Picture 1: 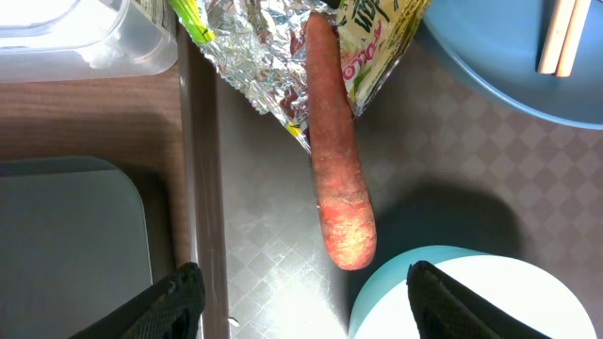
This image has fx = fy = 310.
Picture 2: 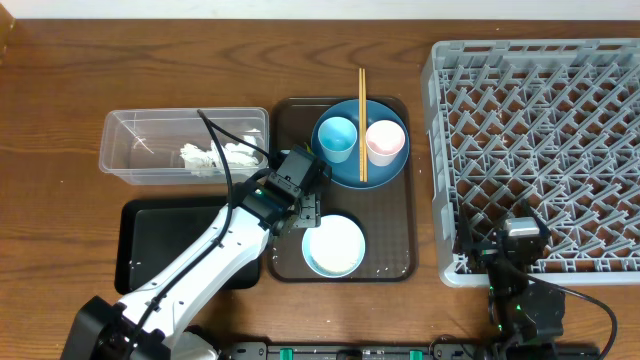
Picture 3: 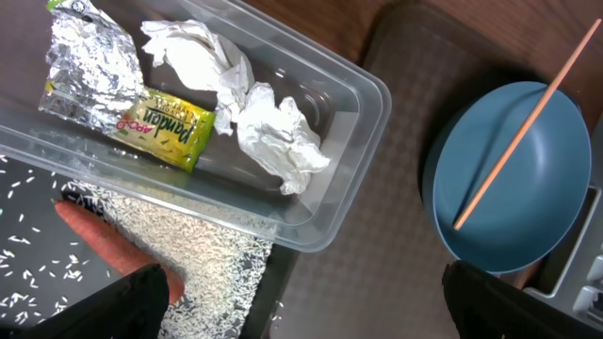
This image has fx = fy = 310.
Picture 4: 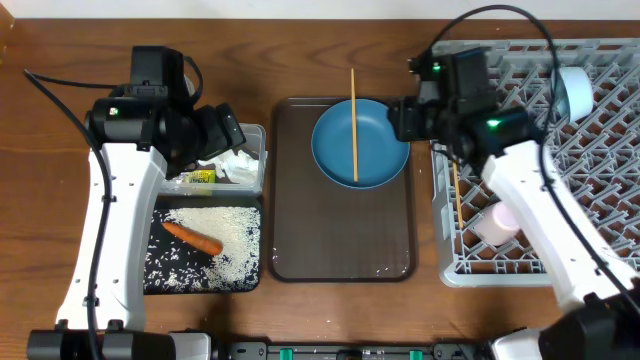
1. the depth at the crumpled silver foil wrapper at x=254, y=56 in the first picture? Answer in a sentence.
The photo places the crumpled silver foil wrapper at x=254, y=56 in the first picture at a depth of 15.6 centimetres.
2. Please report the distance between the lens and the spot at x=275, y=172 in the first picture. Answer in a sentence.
The depth of the spot at x=275, y=172 in the first picture is 17.2 centimetres.
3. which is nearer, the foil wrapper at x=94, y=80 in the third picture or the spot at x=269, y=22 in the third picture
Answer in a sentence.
Of the foil wrapper at x=94, y=80 in the third picture and the spot at x=269, y=22 in the third picture, the shallower in depth is the spot at x=269, y=22 in the third picture.
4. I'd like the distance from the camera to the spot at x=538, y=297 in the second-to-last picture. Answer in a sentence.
The distance between the lens and the spot at x=538, y=297 in the second-to-last picture is 39.2 centimetres.
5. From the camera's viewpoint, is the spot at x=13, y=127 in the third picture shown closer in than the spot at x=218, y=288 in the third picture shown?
Yes
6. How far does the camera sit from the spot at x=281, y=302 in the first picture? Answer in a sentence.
The spot at x=281, y=302 in the first picture is at a depth of 18.0 centimetres.
